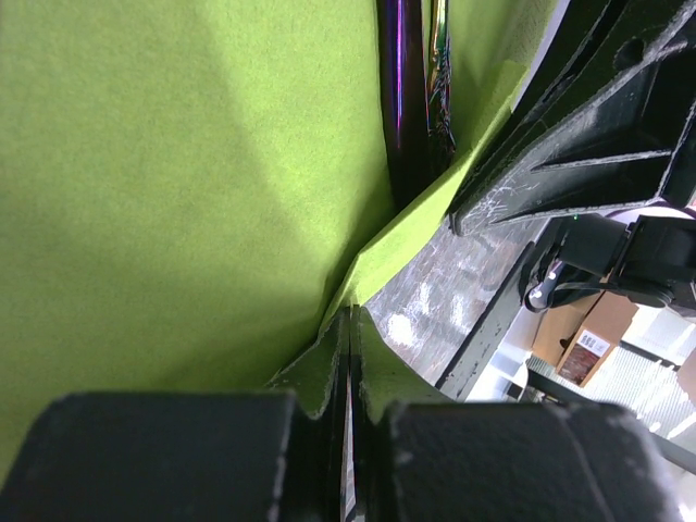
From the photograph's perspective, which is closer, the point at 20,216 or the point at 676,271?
the point at 20,216

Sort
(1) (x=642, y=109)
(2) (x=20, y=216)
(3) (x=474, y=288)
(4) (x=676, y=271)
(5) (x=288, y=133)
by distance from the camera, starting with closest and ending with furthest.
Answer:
1. (2) (x=20, y=216)
2. (5) (x=288, y=133)
3. (1) (x=642, y=109)
4. (3) (x=474, y=288)
5. (4) (x=676, y=271)

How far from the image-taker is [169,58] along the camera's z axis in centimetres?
6.9

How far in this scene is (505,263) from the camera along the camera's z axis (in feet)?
1.161

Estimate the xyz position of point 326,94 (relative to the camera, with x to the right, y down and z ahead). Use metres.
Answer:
(-0.007, -0.040, 0.102)

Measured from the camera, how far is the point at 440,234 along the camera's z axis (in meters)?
0.202

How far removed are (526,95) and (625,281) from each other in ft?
1.158

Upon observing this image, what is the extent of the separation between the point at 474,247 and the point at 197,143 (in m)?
0.209

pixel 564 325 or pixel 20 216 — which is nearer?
pixel 20 216

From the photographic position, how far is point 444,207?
15.5 cm

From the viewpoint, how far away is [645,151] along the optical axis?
15.5 centimetres

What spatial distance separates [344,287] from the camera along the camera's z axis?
0.444ft

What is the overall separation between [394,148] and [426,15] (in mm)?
37

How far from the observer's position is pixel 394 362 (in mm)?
94

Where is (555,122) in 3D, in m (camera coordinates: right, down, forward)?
(0.070, -0.049, 0.147)

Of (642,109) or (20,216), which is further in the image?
(642,109)

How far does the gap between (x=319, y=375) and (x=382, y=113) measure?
0.254 ft

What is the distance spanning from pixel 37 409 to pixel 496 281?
32.8 centimetres

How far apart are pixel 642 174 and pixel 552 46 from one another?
62mm

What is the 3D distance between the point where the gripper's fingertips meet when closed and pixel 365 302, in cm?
1.9

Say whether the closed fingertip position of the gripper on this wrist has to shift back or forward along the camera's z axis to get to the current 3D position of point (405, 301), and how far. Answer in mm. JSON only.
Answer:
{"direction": "forward", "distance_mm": 51}

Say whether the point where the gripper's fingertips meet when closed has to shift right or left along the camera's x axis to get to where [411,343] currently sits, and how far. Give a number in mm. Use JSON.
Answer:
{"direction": "right", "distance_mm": 33}

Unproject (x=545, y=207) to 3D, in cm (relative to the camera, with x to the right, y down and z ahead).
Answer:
(7.9, -2.3, 17.6)

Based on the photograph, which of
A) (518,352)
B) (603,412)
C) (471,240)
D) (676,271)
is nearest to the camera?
(603,412)

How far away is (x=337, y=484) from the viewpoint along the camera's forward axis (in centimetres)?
6.9

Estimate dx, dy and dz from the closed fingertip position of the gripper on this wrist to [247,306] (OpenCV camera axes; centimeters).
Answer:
(-2.6, -0.7, -4.0)

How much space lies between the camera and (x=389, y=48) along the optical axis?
0.110 m
